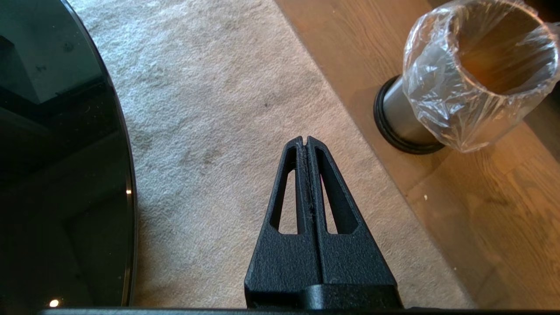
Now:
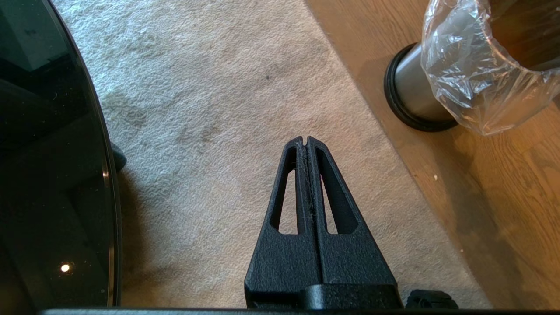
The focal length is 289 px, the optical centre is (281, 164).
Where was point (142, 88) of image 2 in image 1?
[150, 114]
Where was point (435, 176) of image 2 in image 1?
[425, 196]
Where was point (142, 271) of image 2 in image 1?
[142, 291]
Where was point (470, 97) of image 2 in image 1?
[447, 117]
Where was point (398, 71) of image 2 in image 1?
[385, 100]
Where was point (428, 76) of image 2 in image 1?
[411, 101]
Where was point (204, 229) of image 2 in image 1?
[204, 248]
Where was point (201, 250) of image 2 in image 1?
[200, 269]
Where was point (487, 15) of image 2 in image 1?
[456, 49]
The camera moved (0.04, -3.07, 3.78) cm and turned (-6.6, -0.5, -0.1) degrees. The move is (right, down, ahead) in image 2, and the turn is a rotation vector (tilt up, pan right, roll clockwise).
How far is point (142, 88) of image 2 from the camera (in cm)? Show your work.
In image 1: (150, 114)
Lens distortion: small
Without the rotation = (150, 114) rotated by (6.6, 0.5, 0.1) degrees = (150, 79)
Disparity in y = 79 − 88 = -9 px, too small to triangulate
Depth by eye ≈ 68.5 cm
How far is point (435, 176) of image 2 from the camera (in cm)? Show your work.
In image 1: (425, 196)
Lens distortion: small
Without the rotation = (425, 196) rotated by (6.6, 0.5, 0.1) degrees = (427, 163)
Disparity in y = 163 − 176 = -13 px
Pixels from centre = 163 − 164 = -1 px
Depth = (focal length × move down − pixels from centre × move ahead) / disparity = (289 × (-3.07) − (-1) × 3.78) / (-13) = (-887.23 − (-3.78)) / (-13) = -883.45 / (-13) = 68.0 cm
